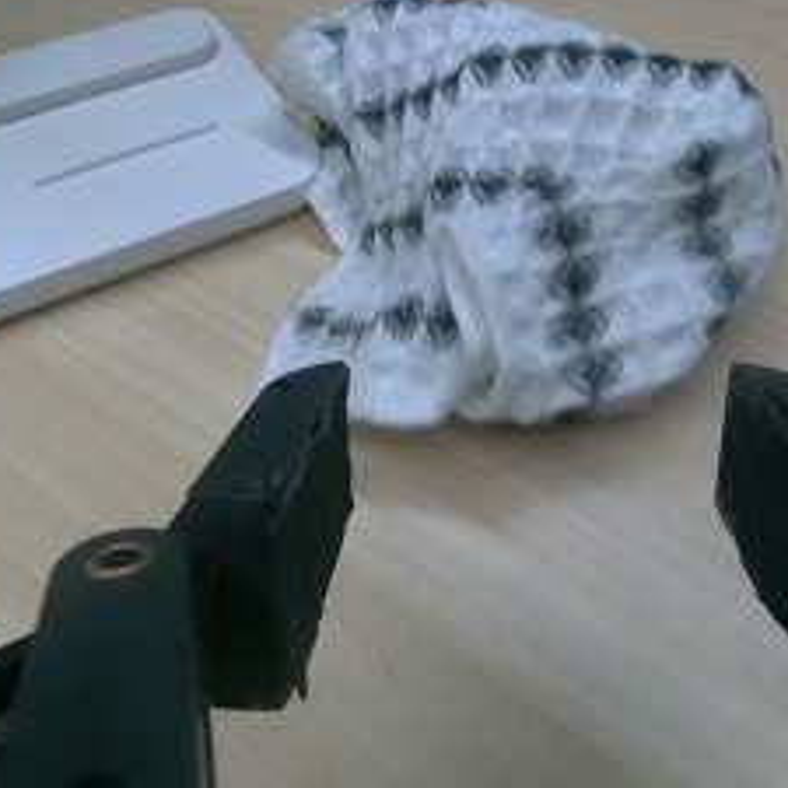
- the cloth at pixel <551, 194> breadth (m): 0.13
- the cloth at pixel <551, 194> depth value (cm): 16
